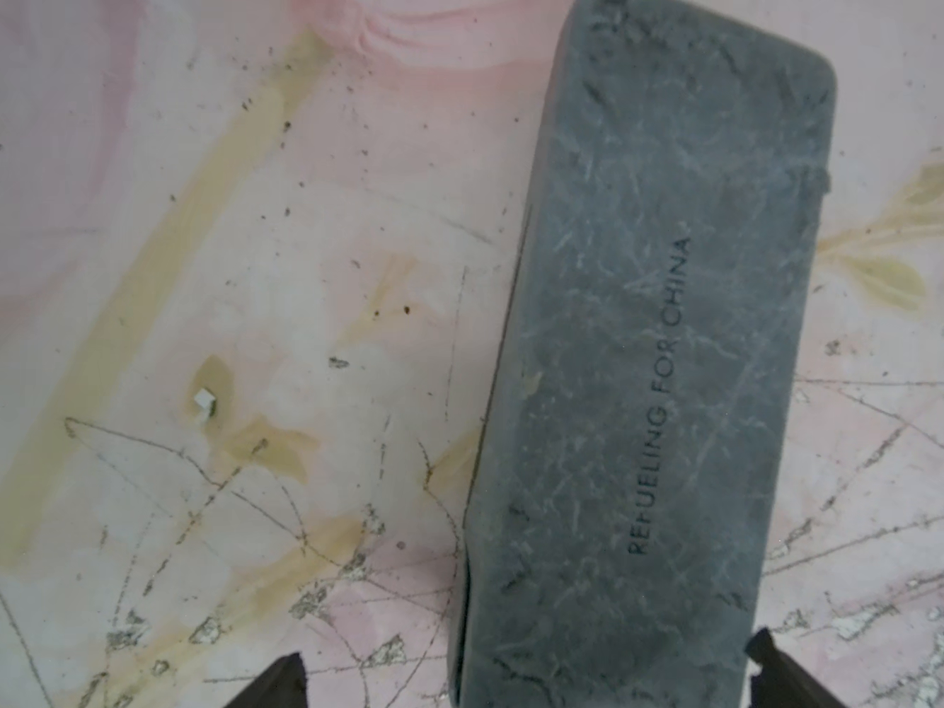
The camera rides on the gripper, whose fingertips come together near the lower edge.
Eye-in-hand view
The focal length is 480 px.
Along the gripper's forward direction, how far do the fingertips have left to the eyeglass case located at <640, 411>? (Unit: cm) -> 3.2
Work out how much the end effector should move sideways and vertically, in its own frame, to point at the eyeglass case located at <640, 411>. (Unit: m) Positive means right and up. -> 0.024, 0.041
